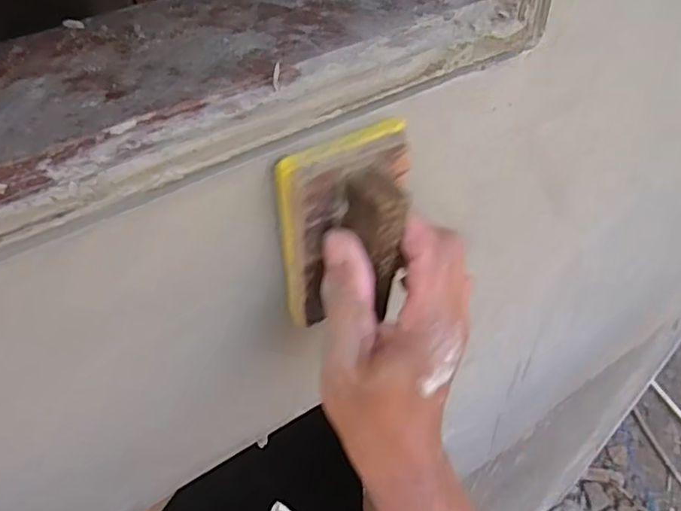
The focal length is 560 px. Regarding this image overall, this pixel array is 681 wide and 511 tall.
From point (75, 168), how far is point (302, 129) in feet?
0.310

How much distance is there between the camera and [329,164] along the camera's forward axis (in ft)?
0.801

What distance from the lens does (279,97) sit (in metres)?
0.236

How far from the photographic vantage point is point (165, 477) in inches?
14.53

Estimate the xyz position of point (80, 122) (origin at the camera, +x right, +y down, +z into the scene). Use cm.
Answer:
(-9.9, -5.1, 21.3)

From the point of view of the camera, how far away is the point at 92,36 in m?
0.255

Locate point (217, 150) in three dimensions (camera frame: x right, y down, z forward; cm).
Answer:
(-5.1, -4.4, 23.2)

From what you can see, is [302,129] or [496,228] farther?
[496,228]

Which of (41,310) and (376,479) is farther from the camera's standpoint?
(376,479)

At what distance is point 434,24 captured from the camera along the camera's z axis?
263 mm

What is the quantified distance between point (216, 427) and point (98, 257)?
0.169 meters

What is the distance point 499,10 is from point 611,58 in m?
0.110

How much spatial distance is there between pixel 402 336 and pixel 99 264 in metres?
0.132

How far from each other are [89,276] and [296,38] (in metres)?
0.137

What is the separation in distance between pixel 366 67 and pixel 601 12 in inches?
6.17

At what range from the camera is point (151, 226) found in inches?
9.26

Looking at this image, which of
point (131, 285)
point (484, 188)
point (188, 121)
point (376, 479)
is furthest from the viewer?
point (484, 188)

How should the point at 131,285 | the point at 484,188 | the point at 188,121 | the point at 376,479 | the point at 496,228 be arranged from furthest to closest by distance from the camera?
the point at 496,228 > the point at 484,188 > the point at 376,479 > the point at 131,285 > the point at 188,121

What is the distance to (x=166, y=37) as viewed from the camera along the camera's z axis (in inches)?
10.03

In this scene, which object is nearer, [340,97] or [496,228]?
[340,97]

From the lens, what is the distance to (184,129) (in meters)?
0.222

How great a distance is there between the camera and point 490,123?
31.9 centimetres

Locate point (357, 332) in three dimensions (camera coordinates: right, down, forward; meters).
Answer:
(0.008, 0.035, 0.262)
